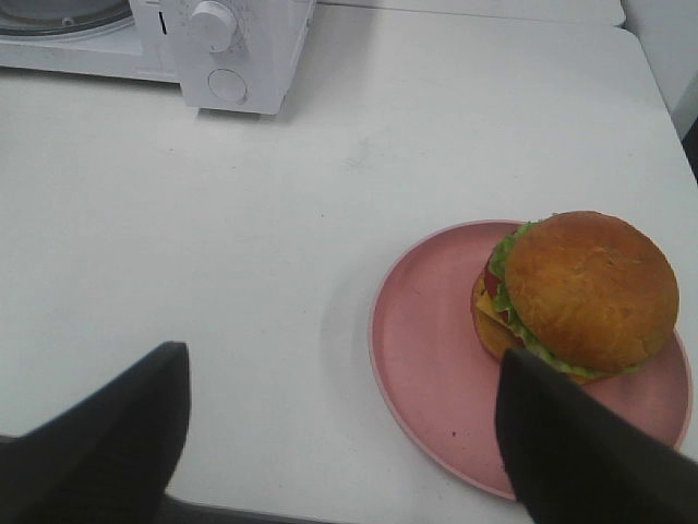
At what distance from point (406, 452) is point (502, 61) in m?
0.452

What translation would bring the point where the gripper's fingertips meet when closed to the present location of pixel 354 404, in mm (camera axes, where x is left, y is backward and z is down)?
(-4, -246, 78)

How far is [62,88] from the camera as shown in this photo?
567mm

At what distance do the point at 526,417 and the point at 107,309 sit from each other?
36.9 cm

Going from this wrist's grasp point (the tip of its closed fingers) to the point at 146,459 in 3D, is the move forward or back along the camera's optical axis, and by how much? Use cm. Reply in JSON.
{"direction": "back", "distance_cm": 2.7}

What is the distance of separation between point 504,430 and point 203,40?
428 millimetres

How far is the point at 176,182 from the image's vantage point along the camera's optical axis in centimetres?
48.9

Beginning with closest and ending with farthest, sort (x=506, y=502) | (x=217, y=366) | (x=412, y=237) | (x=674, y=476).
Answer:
(x=674, y=476), (x=506, y=502), (x=217, y=366), (x=412, y=237)

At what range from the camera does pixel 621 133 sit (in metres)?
0.547

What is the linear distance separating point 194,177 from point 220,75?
0.097 metres

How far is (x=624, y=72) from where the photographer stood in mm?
611

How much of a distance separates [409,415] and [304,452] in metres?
0.071

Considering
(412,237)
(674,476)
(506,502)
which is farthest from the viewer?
(412,237)

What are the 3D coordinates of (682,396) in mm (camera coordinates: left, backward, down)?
(-211, -349, 99)

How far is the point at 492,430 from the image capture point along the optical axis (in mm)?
353

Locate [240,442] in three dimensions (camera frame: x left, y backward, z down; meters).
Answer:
(0.069, -0.349, 0.128)

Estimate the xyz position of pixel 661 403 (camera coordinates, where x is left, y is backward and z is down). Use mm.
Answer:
(-200, -353, 104)

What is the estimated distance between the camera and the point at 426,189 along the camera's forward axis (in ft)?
1.615

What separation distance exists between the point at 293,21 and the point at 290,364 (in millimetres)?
344

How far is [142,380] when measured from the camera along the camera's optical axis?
3.71 inches

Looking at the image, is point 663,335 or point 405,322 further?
point 405,322

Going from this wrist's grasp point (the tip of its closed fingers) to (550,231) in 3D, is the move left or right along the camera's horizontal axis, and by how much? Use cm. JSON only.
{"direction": "right", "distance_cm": 11.5}

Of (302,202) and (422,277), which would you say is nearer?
(422,277)

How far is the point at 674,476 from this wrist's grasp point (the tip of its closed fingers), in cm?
6.4

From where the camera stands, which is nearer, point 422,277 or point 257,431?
point 257,431

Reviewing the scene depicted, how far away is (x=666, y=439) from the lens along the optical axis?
33.4 cm

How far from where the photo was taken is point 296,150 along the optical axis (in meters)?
0.520
